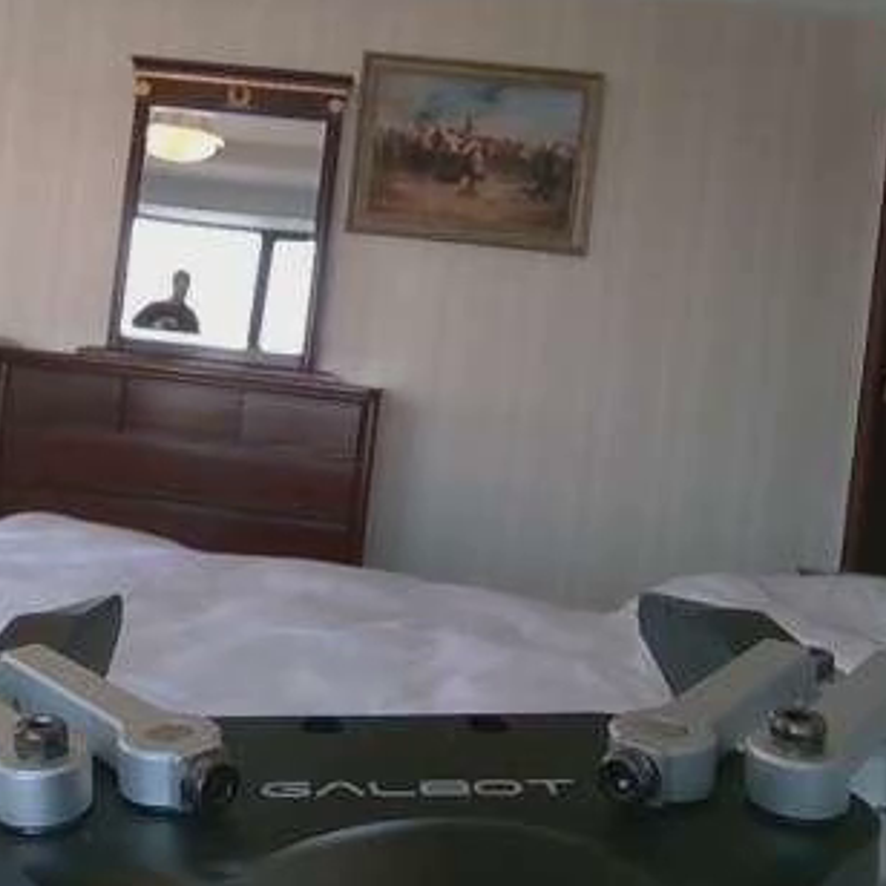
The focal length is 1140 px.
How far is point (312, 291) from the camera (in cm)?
371.4
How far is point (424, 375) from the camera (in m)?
3.725
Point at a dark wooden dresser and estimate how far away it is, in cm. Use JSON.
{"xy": [231, 458], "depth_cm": 329.8}
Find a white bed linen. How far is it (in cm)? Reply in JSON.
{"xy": [222, 631], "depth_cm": 126.7}
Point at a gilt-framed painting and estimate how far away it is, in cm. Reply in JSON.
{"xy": [473, 153], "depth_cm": 372.0}
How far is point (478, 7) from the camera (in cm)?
372.9
